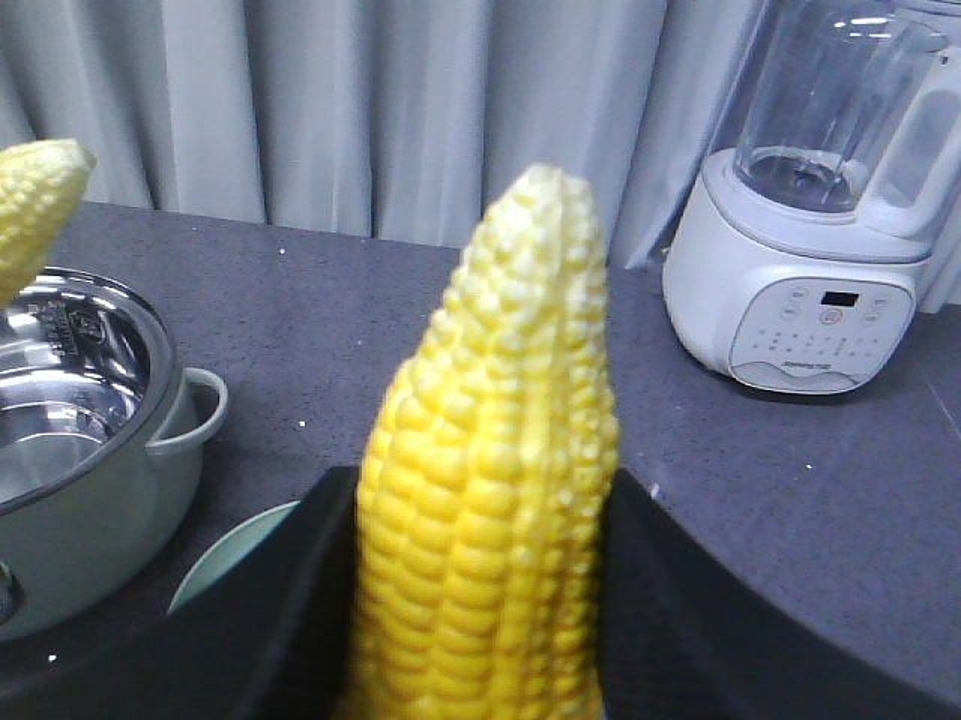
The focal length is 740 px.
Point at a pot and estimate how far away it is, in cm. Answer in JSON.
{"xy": [65, 533], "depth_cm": 43.5}
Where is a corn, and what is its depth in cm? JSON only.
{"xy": [488, 465], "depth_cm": 8.4}
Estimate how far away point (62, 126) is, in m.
0.840
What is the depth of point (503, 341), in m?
0.092
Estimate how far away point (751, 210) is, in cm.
68.9
